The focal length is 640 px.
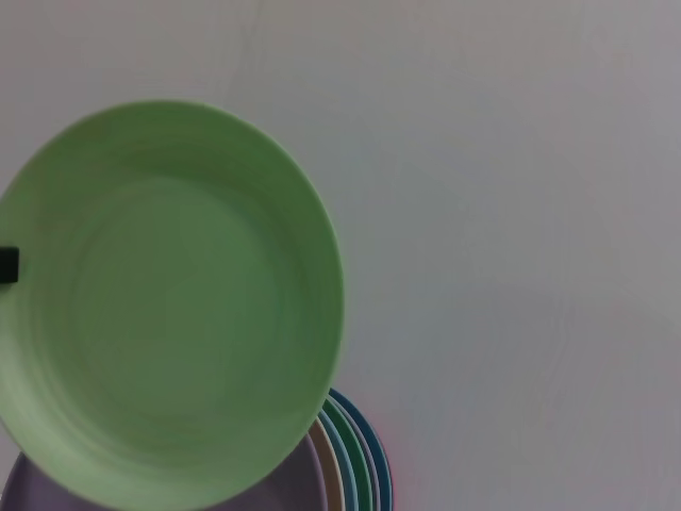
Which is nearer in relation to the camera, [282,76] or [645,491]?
[645,491]

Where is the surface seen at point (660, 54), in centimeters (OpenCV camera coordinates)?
(25.4, -16.4, 52.8)

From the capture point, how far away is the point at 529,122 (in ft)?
1.782

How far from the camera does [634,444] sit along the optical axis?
480mm

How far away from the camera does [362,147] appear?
569 millimetres

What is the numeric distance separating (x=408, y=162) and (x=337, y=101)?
0.289ft

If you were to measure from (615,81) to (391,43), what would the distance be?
7.60 inches

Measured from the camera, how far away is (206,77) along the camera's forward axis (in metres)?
0.584

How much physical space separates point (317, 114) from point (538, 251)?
0.229 metres

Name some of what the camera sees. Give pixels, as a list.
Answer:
- plate (169,298)

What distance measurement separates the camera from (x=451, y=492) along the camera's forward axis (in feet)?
1.633

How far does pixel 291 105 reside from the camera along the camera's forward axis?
588mm

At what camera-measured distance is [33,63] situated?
59.0 cm

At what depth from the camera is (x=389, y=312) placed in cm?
53.2

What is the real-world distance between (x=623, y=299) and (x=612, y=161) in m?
0.112

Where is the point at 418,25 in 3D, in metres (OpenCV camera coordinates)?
(0.063, -0.206, 0.577)
